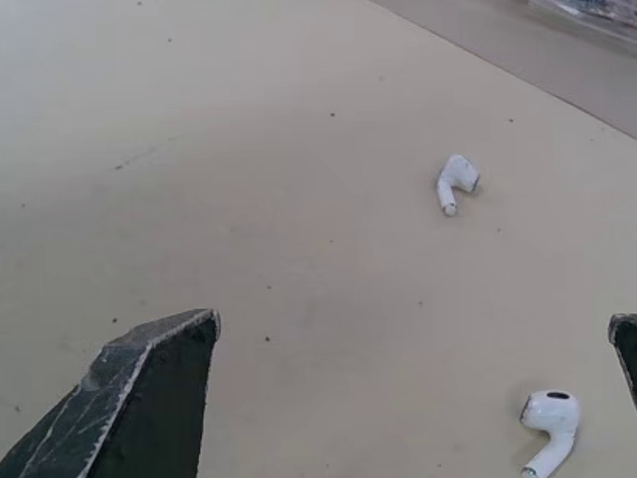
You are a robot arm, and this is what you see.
Operator: Let me know the depth of pixel (617,24). No need to be exact.
Robot: 35 cm
Operator: how far apart pixel (612,69) and pixel (378,196)
No need to be exact.
Robot: 20 cm
Operator: If I'm looking through this camera, how far away is pixel (375,263)? No need to be exact.
Robot: 20 cm
Operator: Determine the additional camera distance of pixel (407,10) over pixel (378,196). No need to be exact.
Robot: 13 cm
Operator: What's the straight distance from pixel (407,10) over to pixel (522,72)? No need to be exact.
Robot: 8 cm
